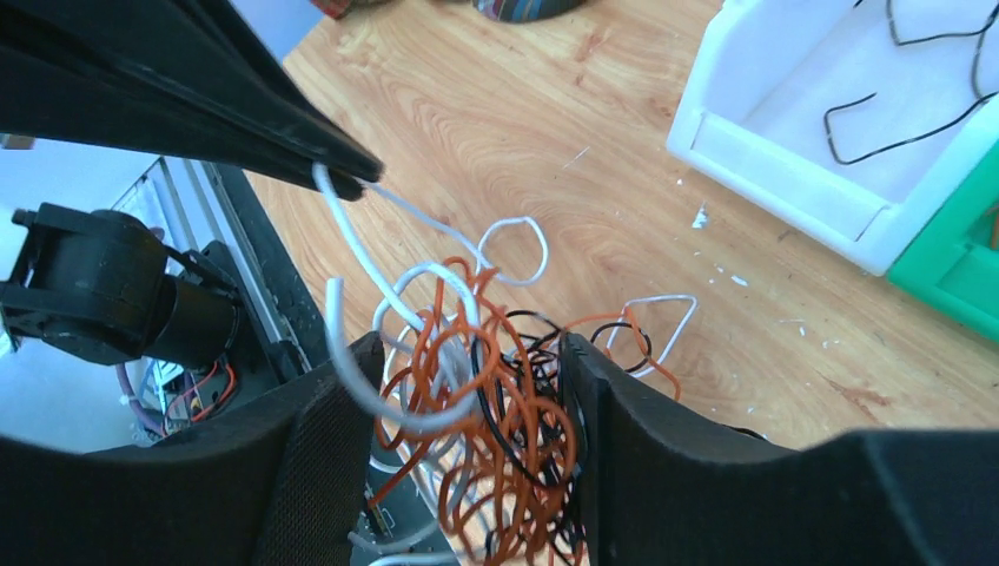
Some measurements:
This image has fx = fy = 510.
Which way, and how far, should the hand shift sideways to be centered on the green plastic bin @ (x=945, y=270)? (in centimetres)
Answer:
Right 17.8 cm.
